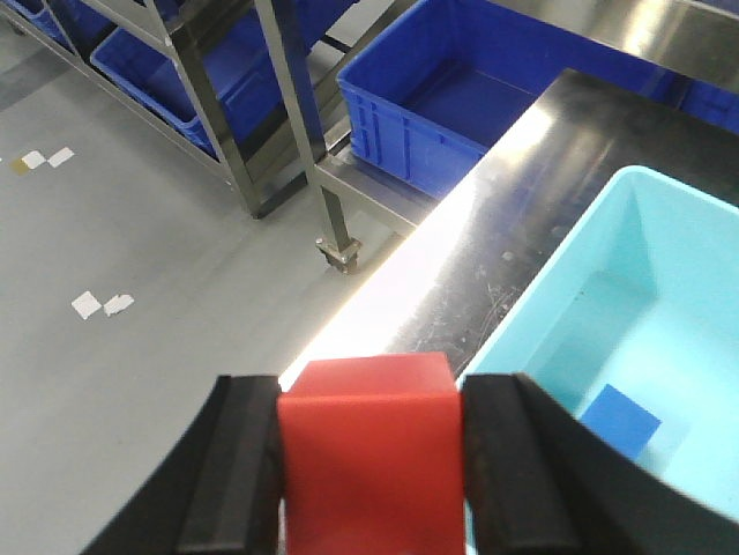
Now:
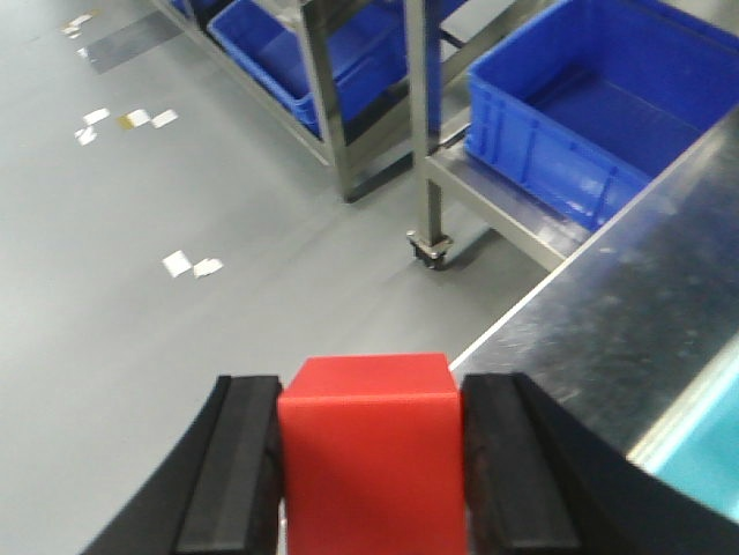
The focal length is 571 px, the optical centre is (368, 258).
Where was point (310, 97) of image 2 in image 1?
[198, 119]
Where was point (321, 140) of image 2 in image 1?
[217, 160]
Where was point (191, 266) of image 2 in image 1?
[101, 305]
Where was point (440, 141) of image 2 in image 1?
[326, 148]
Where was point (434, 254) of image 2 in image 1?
[344, 259]
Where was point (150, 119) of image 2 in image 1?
[46, 160]
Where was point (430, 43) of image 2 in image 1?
[291, 53]
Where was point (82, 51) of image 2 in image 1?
out of view
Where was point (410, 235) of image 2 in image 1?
[319, 243]
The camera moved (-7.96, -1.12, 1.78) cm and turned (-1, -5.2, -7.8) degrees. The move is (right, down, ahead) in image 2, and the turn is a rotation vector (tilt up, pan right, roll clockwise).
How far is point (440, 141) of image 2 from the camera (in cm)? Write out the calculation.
In image 1: (326, 148)
Lens distortion: small
Corrected for the turn = (326, 148) rotated by (1, 5.2, 7.8) degrees = (394, 137)
Parallax in x = 394 - 440 = -46 px
Pixels from centre = 394 - 368 = 26 px
Depth = (focal length * move right - pixels from centre * move ahead) / parallax = (571 * (-7.96) - 26 * 1.78) / (-46) = (-4545.16 - 46.28) / (-46) = -4591.44 / (-46) = 99.8 cm
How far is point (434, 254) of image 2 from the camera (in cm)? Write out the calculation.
In image 1: (344, 259)
Lens distortion: small
Corrected for the turn = (344, 259) rotated by (1, 5.2, 7.8) degrees = (396, 249)
Parallax in x = 396 - 434 = -38 px
Pixels from centre = 396 - 368 = 28 px
Depth = (focal length * move right - pixels from centre * move ahead) / parallax = (571 * (-7.96) - 28 * 1.78) / (-38) = (-4545.16 - 49.84) / (-38) = -4595 / (-38) = 120.9 cm
